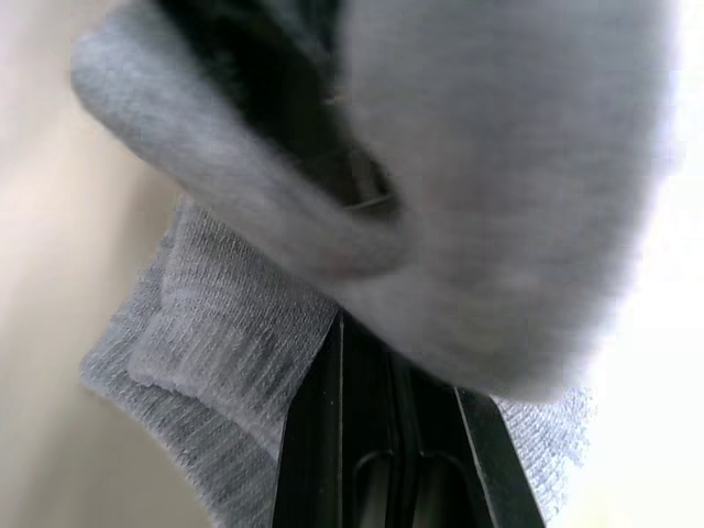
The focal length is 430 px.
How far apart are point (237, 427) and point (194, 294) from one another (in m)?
0.03

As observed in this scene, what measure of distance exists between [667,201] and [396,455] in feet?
0.30

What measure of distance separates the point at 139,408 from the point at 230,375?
22mm

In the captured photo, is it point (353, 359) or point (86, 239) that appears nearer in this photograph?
point (353, 359)

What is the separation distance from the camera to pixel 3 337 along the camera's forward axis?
101 millimetres

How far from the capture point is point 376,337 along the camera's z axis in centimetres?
7.1

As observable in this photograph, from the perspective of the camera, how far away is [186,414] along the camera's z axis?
84 mm

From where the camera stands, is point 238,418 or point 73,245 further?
point 73,245

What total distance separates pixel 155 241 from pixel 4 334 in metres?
0.04

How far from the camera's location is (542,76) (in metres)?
0.08

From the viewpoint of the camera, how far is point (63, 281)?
10.7 cm

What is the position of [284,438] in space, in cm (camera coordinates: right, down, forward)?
(-1.0, 2.6, 6.2)

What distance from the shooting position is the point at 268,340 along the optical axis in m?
0.09

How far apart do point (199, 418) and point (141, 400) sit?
0.01m

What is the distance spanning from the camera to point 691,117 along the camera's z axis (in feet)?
0.33

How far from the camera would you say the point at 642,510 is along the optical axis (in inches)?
3.35

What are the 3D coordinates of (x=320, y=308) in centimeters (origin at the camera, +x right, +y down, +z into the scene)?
(-0.6, 1.0, 8.7)

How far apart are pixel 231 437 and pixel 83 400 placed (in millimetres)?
37

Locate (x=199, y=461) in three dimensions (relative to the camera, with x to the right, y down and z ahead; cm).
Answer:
(-2.9, 3.8, 8.1)

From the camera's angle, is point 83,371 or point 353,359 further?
point 83,371

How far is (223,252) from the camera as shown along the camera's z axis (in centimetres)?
9.0
